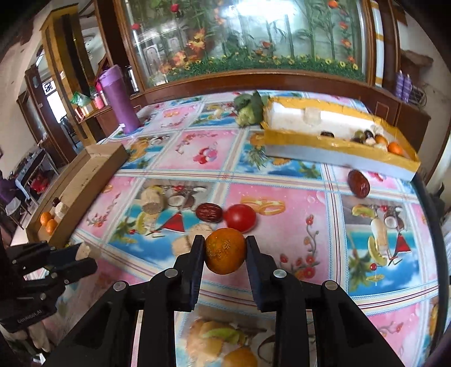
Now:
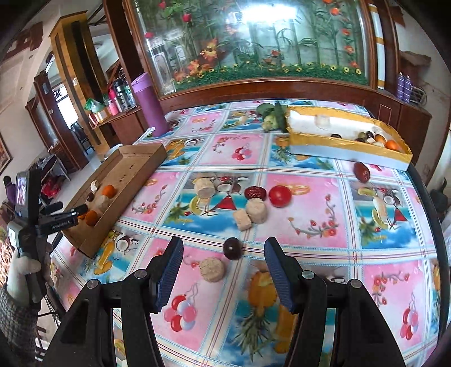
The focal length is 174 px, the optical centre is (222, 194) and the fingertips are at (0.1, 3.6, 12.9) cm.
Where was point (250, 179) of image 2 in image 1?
[209, 191]
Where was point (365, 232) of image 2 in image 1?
[356, 272]
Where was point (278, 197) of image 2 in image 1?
[236, 220]
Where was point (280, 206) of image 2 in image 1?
[239, 232]
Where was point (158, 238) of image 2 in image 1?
[102, 259]
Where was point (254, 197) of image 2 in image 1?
[206, 218]
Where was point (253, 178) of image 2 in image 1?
[212, 189]
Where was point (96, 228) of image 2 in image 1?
[53, 239]
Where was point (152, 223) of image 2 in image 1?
[100, 239]
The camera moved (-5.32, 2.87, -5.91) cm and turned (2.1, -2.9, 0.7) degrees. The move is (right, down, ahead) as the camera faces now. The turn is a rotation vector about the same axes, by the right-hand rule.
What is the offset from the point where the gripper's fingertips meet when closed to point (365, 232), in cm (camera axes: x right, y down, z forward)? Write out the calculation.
Same point in image 1: (356, 272)
Lens distortion: too large to triangulate
Depth ~ 17.1 cm
Right of the camera ~ 19.3 cm
Down from the camera ~ 5.1 cm
From the fingertips = (right, down, depth) - fingertips = (19.3, 5.1, 17.1) - (0.1, 3.6, 12.9) = (19.2, 1.5, 4.2) cm
Between the fingers? no
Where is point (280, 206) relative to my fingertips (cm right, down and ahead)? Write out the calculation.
Same point in image 1: (239, 232)
Lens distortion: small
Without the rotation = (239, 232) rotated by (-2.1, 2.9, -0.7) degrees = (249, 239)
Parallax in y = 239 - 206 = 33 px
Pixels from centre = 239 - 194 = 45 px
Depth = (focal length * move down - pixels from centre * move ahead) / parallax = (174 * 2.87 - 45 * (-5.91)) / 33 = (499.38 - (-265.95)) / 33 = 765.33 / 33 = 23.2 cm
Right of the camera ~ 8.0 cm
Down from the camera ~ 1.6 cm
From the fingertips = (right, down, depth) - fingertips = (8.0, 1.6, 23.2) - (0.1, 3.6, 12.9) = (7.9, -2.0, 10.3) cm
Between the fingers? no
